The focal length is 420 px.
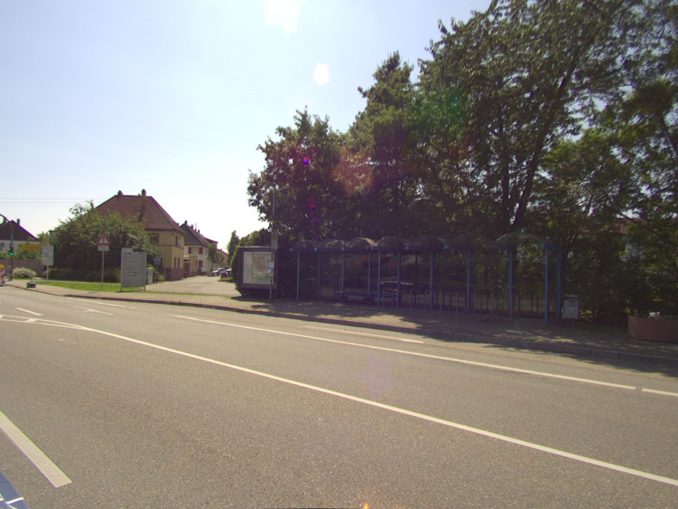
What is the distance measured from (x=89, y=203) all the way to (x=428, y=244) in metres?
46.6

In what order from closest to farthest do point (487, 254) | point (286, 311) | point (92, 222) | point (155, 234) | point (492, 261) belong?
point (286, 311) < point (492, 261) < point (487, 254) < point (92, 222) < point (155, 234)

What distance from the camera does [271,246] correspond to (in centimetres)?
2103

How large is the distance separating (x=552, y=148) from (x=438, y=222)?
4.60 m

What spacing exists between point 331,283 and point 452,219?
261 inches

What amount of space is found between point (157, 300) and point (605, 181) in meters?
18.7

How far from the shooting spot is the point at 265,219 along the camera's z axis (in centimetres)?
2073

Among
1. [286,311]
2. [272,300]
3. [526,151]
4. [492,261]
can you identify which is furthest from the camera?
[272,300]

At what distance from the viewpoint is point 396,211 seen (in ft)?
62.8

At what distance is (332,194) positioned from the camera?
67.5 ft

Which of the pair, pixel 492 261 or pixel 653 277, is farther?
pixel 492 261

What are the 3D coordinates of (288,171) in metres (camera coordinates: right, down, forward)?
(-2.37, -3.78, 19.58)

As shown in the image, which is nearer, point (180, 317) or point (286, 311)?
point (180, 317)

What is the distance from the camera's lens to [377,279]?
2016 centimetres

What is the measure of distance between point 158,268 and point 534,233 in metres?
51.6

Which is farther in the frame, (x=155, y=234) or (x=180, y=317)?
(x=155, y=234)

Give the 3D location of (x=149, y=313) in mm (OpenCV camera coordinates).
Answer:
(-6779, 2055, 14765)

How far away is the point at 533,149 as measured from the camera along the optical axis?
38.8 feet

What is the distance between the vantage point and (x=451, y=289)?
1702 centimetres

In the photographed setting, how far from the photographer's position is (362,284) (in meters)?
20.2

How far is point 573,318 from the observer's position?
1499 cm

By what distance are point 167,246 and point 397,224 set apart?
46573 millimetres

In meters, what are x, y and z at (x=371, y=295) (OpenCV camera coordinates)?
(1.41, 1.71, 18.33)
